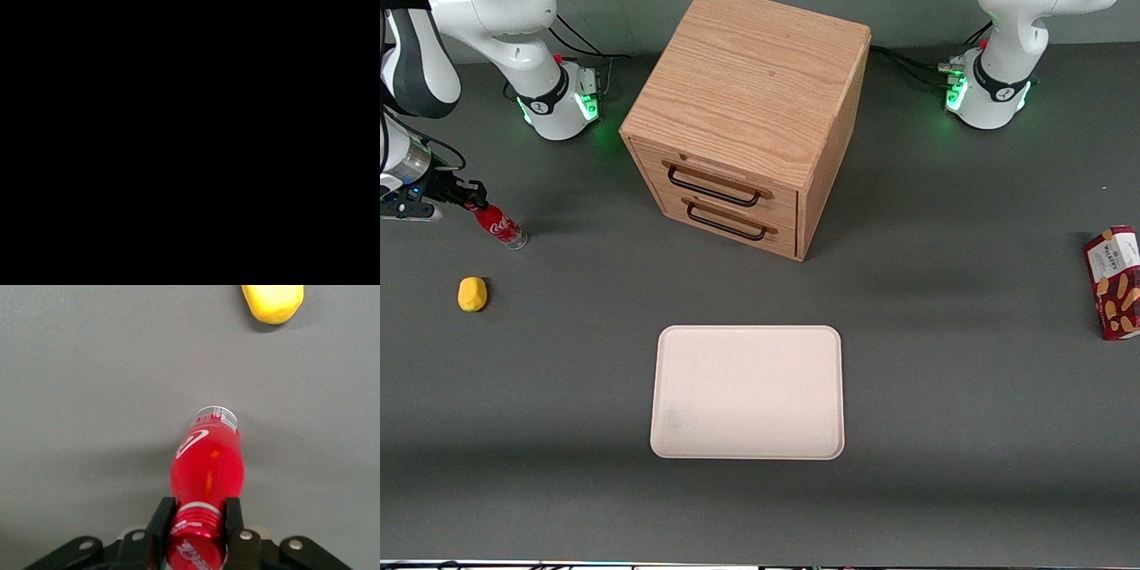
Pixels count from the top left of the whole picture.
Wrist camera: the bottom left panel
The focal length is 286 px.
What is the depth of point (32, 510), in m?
0.334
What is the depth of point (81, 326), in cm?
28.2
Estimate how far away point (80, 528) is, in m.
0.338
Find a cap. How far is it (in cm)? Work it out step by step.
Location: (196, 545)
Edge pixels: (169, 541), (224, 541)
Size in the image = 224 - 169 = 55 px
Actual size ~ 2.4 cm
Distance = focal length * actual size / size in the image = 286 * 2.4 / 55 = 12.5 cm
